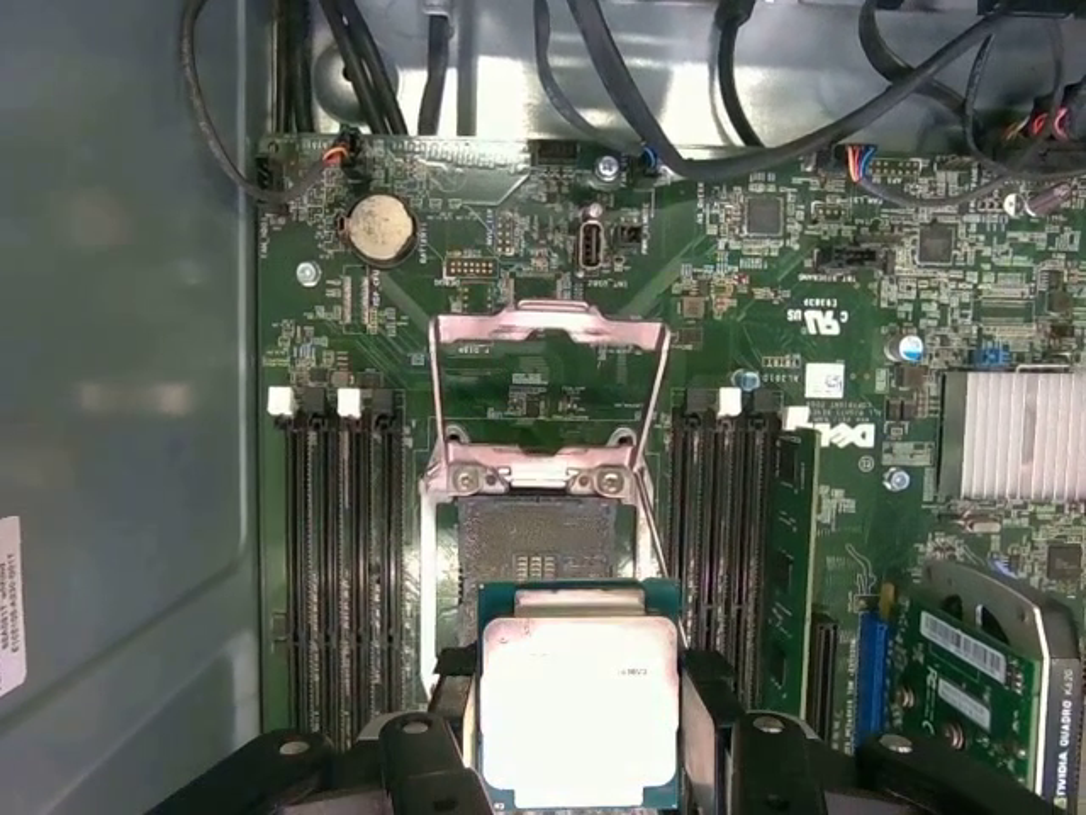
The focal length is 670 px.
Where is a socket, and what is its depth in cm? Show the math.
Position in the image: (535, 544)
Opposite edges: (459, 566), (629, 563)
Size in the image = sqrt((629 - 459)^2 + (566 - 563)^2) = 170 px
Actual size: about 5.6 cm
Depth = focal length * actual size / size in the image = 670 * 5.6 / 170 = 22.1 cm
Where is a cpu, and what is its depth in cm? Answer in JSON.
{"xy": [577, 703], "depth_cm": 14.1}
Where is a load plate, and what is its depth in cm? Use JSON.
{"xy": [547, 325], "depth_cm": 16.9}
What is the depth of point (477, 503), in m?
0.22
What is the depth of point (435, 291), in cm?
21.8
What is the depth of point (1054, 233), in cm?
22.3
